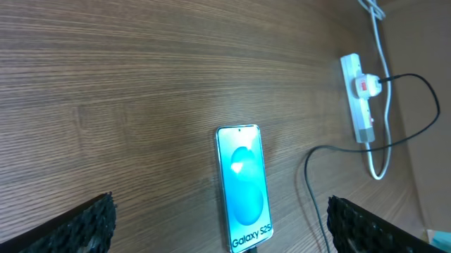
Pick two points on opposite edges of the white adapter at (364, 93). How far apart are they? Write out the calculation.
True size ≈ 19.8 cm
Edges: (357, 54), (374, 139)
Size in pixels = √((374 - 357)² + (139 - 54)²) = 87 px
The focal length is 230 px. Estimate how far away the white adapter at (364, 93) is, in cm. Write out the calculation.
Depth = focal length × true size / size in pixels = 230 × 19.8 / 87 = 52.3 cm
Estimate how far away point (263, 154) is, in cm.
31.5
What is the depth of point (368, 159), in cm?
53.2
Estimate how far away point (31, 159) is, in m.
0.16
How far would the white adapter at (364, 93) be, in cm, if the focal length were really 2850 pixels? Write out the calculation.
Depth = focal length × true size / size in pixels = 2850 × 19.8 / 87 = 648.6 cm
